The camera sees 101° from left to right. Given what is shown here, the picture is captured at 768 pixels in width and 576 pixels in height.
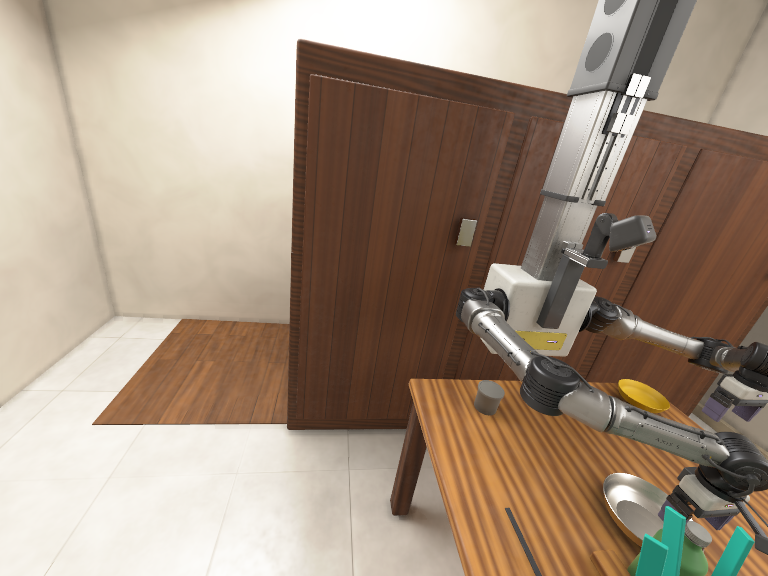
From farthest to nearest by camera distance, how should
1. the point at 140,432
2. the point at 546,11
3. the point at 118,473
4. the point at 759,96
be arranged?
the point at 759,96 > the point at 546,11 > the point at 140,432 > the point at 118,473

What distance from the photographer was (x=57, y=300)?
6.601ft

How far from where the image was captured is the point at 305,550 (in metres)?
1.310

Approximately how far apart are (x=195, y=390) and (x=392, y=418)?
48.84 inches

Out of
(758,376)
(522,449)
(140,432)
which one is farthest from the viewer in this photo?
(140,432)

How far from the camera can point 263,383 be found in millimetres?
2122

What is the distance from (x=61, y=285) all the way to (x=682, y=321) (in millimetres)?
3828

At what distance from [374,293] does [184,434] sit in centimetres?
129.6

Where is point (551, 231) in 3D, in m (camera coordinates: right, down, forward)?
(0.513, -0.173, 0.972)

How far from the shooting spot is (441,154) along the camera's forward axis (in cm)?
128.8

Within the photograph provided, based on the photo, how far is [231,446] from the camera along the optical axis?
168.5cm

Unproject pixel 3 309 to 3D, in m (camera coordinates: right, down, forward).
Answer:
(-2.010, 0.114, 1.677)

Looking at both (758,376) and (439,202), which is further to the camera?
(439,202)

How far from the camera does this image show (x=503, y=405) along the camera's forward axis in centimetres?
121.9

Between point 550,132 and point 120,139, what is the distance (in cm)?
255.8

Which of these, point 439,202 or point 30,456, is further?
point 30,456

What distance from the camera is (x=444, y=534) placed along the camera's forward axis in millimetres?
1441

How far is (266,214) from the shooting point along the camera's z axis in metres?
2.405

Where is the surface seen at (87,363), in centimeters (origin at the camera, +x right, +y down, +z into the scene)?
(-193.5, 49.3, 207.1)

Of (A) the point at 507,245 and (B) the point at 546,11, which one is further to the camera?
(B) the point at 546,11

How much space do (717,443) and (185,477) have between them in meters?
1.908

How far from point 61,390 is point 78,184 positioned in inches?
51.98

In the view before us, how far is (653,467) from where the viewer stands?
1050mm
